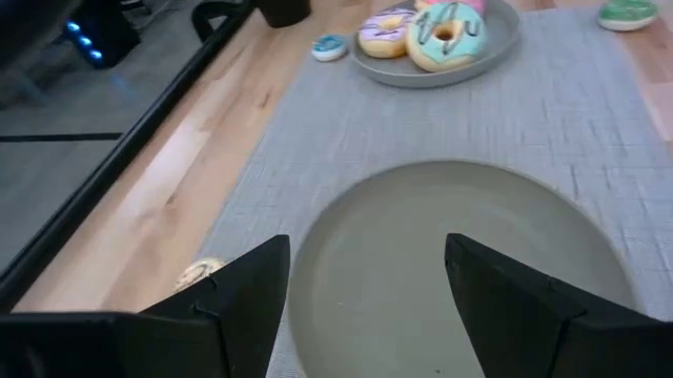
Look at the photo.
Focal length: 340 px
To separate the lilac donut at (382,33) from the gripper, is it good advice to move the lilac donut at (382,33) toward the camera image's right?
Yes.
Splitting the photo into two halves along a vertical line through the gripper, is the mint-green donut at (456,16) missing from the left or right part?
Left.
